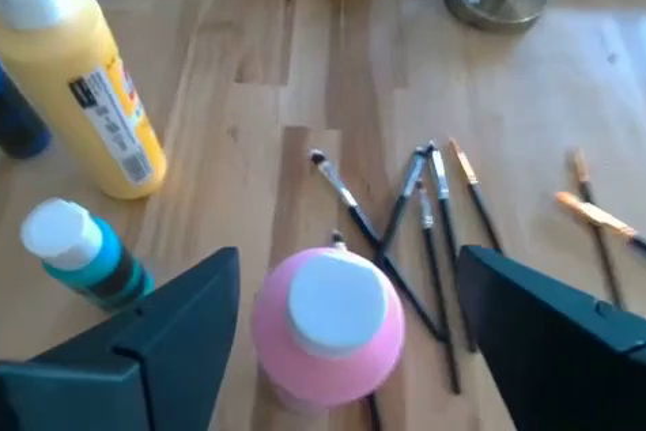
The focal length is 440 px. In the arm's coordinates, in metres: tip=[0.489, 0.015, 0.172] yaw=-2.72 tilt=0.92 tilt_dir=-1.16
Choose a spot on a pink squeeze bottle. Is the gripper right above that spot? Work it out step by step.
Pink squeeze bottle: pixel (328, 316)
Spot straight below the gripper: (354, 281)
Offset right in the picture ≈ -0.007 m
Offset up in the picture ≈ -0.010 m
Picture right, in the arm's axes = (cos(yaw), sin(yaw)) = (cos(-2.72), sin(-2.72)) = (-0.912, -0.409)
Picture up, in the arm's axes = (-sin(yaw), cos(yaw)) = (0.409, -0.912)
Move = offset right × picture right + offset up × picture up = -0.007 × (-0.912, -0.409) + (-0.010) × (0.409, -0.912) = (0.002, 0.012) m
New position = tip + move = (0.489, 0.015) + (0.002, 0.012) = (0.491, 0.027) m
Length of the move = √(0.002² + 0.012²) = 0.012 m
Lined up (within 0.02 m)? 0.012 < 0.02, so yes
